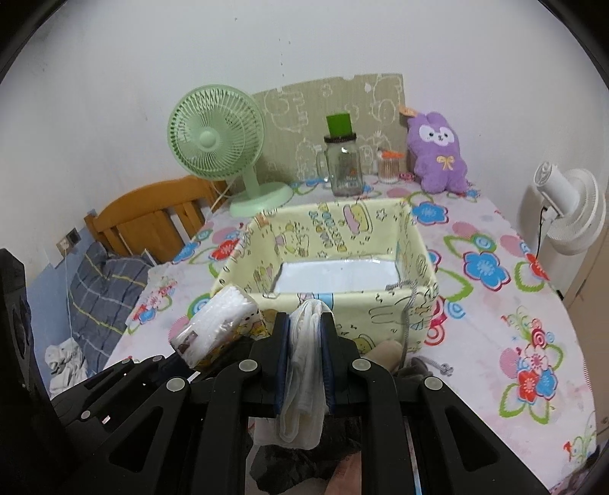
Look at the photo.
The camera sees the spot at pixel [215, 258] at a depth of 434 mm.
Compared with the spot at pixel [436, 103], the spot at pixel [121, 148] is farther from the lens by 191 mm.
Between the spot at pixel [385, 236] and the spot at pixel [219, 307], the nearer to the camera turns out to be the spot at pixel [219, 307].
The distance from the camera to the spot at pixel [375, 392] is 62 mm.
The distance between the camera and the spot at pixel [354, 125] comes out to 530 mm.
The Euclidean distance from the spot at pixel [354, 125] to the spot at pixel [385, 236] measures 403 mm.
